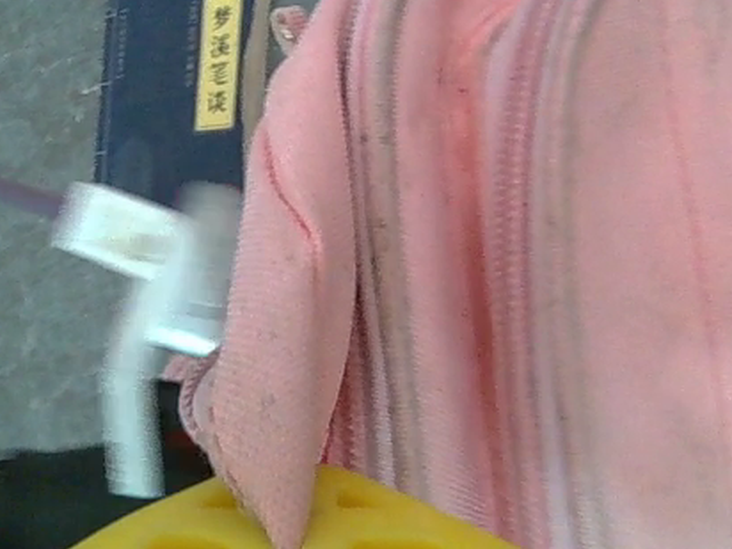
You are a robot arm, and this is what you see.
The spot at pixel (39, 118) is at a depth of 19.5 in.
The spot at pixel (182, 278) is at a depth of 6.5 in.
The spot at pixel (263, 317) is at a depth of 3.4 in.
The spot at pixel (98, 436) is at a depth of 18.3 in.
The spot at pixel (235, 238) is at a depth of 6.8 in.
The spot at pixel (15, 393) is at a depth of 19.5 in.
